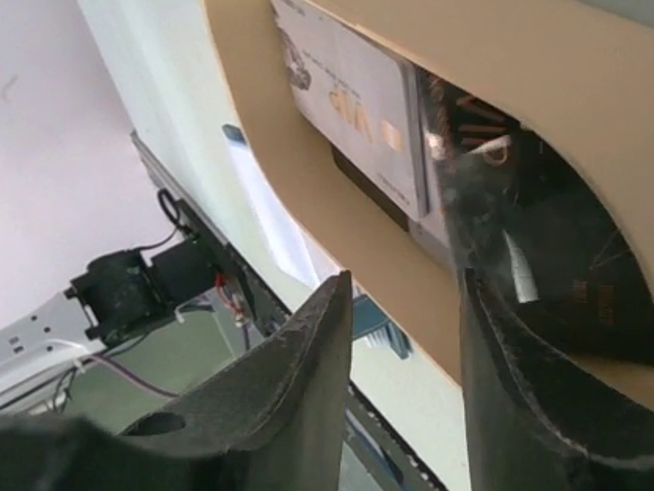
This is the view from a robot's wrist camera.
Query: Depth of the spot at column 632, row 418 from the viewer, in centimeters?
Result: I'd say 7.1 cm.
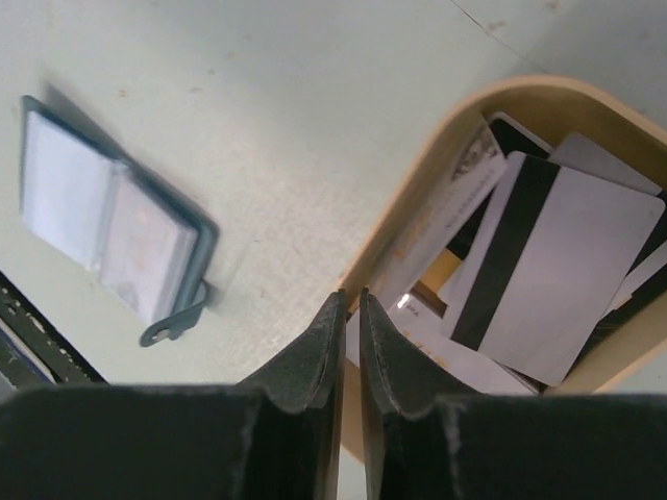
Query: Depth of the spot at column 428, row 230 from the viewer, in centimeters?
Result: I'd say 17.9 cm.
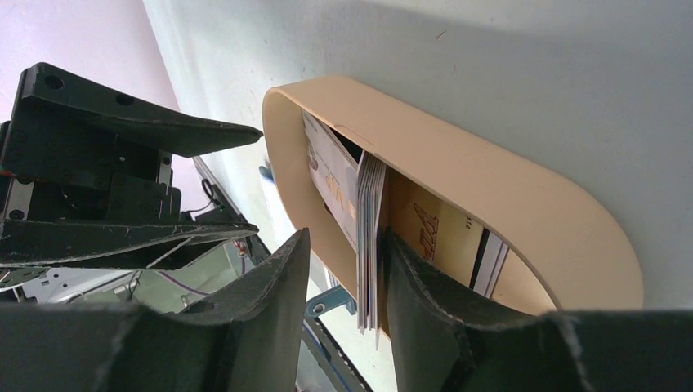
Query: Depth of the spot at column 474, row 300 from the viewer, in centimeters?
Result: I'd say 7.7 cm.
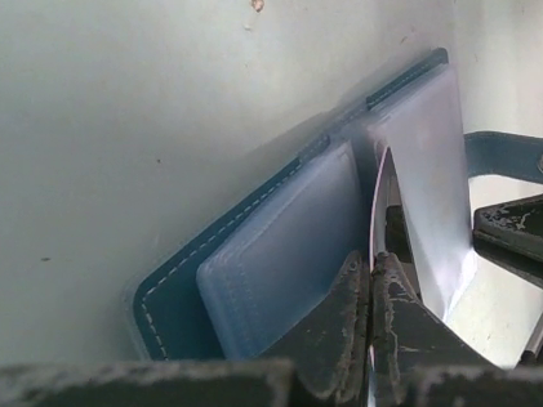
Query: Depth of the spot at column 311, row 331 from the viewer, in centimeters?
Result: I'd say 9.2 cm.
